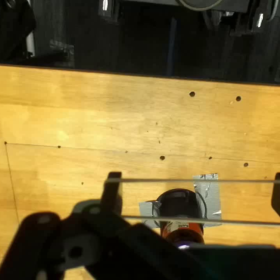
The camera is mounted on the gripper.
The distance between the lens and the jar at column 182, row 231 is 477 mm.
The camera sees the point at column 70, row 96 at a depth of 506 mm.
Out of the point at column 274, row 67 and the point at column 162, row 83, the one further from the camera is the point at column 274, row 67.
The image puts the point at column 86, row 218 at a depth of 110 mm.
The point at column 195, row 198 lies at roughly 565 mm from the camera.
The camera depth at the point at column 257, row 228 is 601 mm.
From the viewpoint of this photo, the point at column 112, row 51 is 1299 mm away.
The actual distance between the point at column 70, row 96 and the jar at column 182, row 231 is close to 303 mm.
